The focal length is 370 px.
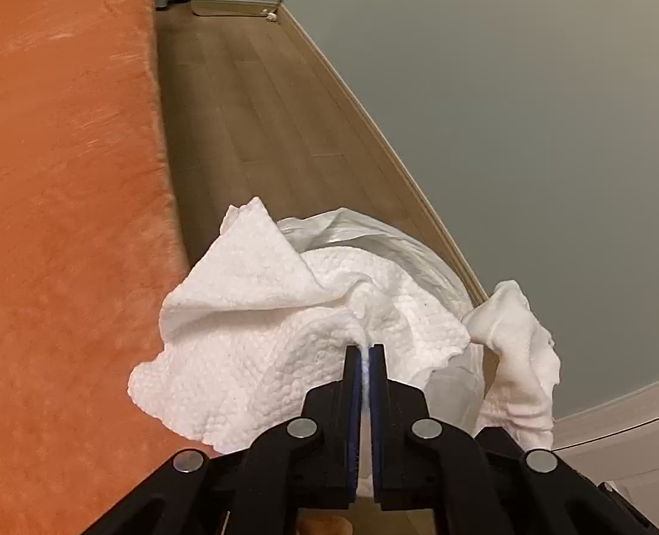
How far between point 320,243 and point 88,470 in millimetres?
282

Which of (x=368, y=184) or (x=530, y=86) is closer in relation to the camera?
(x=530, y=86)

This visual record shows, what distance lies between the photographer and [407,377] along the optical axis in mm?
136

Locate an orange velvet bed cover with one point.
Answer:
(21, 158)

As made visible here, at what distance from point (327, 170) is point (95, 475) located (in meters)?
1.074

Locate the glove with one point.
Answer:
(520, 350)

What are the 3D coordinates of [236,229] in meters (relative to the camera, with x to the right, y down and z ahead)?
(-0.042, -0.017, 0.161)

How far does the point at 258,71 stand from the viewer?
133.3cm

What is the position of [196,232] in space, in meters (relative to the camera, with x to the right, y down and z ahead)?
(-0.338, -0.087, 0.891)

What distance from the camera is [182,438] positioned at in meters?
0.241

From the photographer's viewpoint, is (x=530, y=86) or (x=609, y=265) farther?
(x=530, y=86)

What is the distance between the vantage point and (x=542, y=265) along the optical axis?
2.691 ft

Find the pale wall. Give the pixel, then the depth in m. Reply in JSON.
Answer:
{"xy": [574, 110], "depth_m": 0.639}

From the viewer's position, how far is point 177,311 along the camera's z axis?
0.497 ft

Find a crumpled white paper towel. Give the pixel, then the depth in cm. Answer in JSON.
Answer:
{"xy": [268, 326], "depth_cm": 14.7}

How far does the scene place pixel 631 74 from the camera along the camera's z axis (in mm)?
491

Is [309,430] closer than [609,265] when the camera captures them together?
Yes

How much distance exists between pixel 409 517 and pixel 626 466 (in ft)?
1.938

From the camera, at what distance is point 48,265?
264 millimetres

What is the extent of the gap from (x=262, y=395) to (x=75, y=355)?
0.209 m

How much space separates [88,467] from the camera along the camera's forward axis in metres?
0.200
